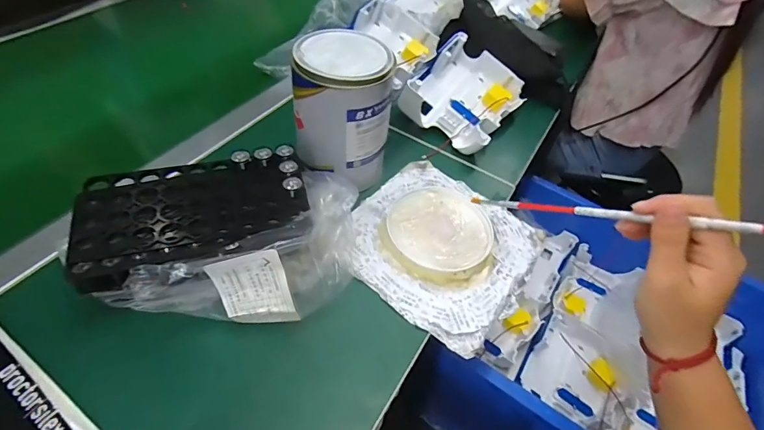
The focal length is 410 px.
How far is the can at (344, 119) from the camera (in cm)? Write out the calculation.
Endpoints: (347, 29), (330, 171)
Actual size ≈ 16.2 cm
Apparent size = √((347 - 330)² + (171 - 29)²) = 143 px
Depth = focal length · actual size / apparent size = 410 · 16.2 / 143 = 46.4 cm
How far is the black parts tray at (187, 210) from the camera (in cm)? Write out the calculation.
Endpoints: (68, 240), (307, 196)
Actual size ≈ 22.4 cm
Apparent size = √((307 - 68)² + (240 - 196)²) = 243 px
Depth = focal length · actual size / apparent size = 410 · 22.4 / 243 = 37.8 cm
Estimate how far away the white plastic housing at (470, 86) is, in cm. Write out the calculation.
Endpoints: (488, 51), (421, 127)
Actual size ≈ 15.0 cm
Apparent size = √((488 - 421)² + (127 - 51)²) = 101 px
Depth = focal length · actual size / apparent size = 410 · 15.0 / 101 = 60.9 cm
